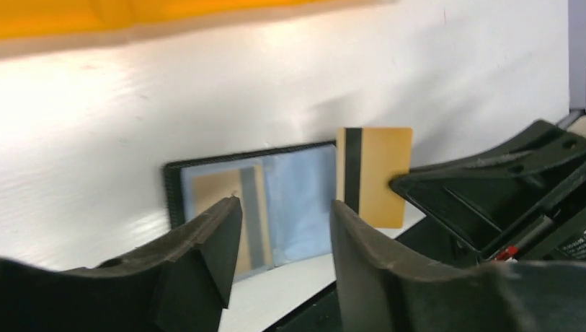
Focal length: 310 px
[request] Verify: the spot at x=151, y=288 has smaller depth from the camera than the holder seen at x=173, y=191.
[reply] yep
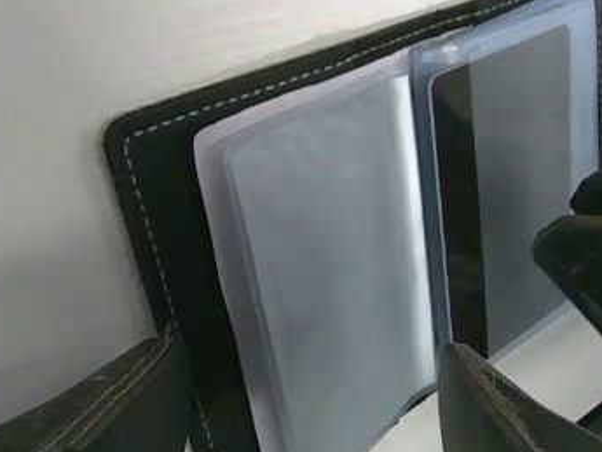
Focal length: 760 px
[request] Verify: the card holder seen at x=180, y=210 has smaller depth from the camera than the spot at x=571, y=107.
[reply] yep
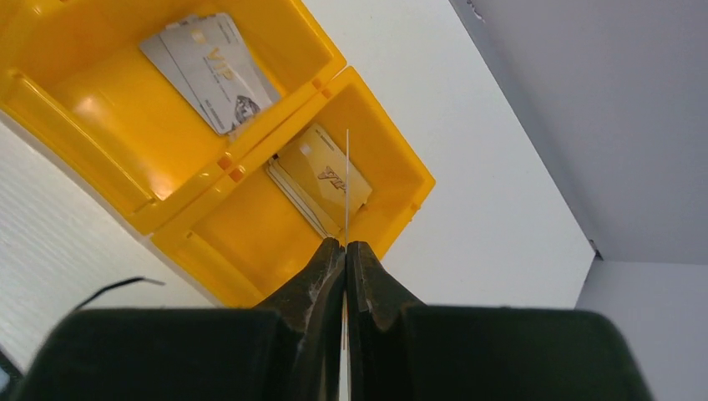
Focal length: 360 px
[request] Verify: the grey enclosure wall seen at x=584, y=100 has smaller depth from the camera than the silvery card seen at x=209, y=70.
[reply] nope
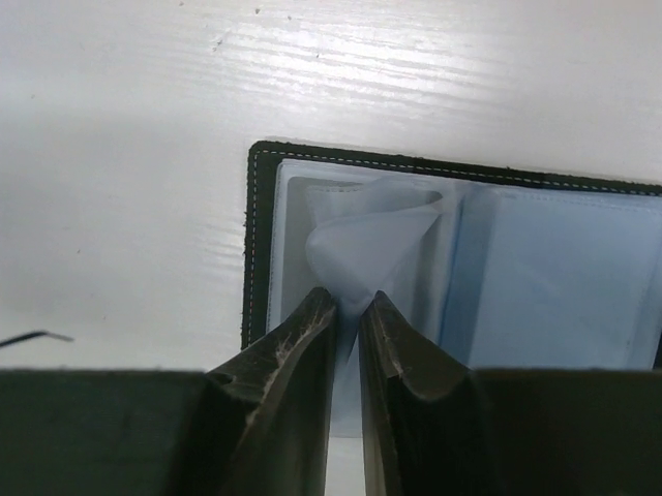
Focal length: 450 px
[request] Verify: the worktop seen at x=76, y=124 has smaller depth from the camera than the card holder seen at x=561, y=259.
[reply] nope
